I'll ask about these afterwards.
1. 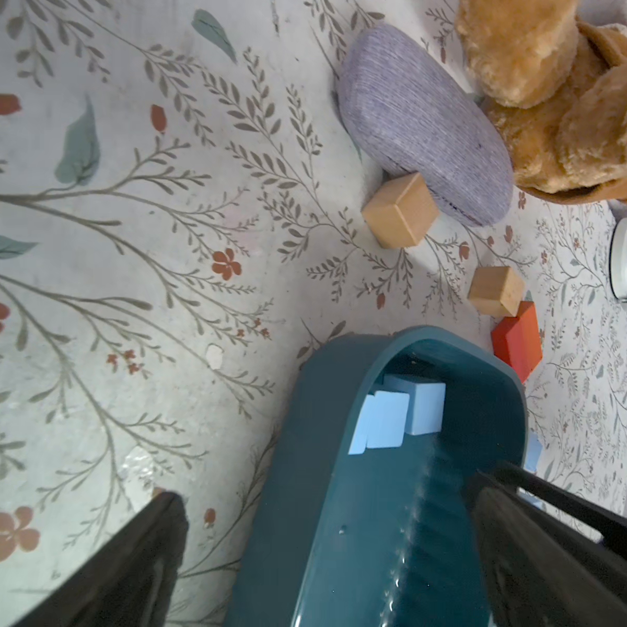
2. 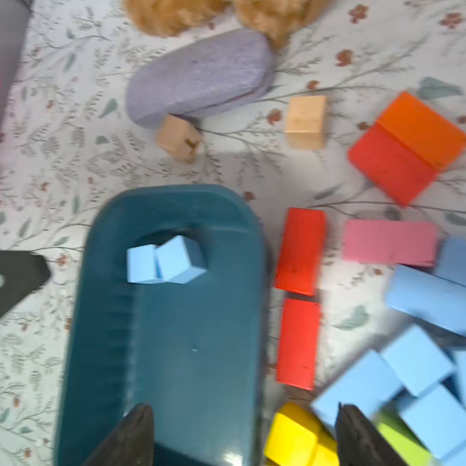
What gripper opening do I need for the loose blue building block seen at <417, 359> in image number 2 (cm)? To fit around the loose blue building block seen at <417, 359> in image number 2, the fingers should spread 3.0 cm.
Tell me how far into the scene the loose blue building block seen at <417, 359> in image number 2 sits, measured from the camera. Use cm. The loose blue building block seen at <417, 359> in image number 2 is at a depth of 18.5 cm.
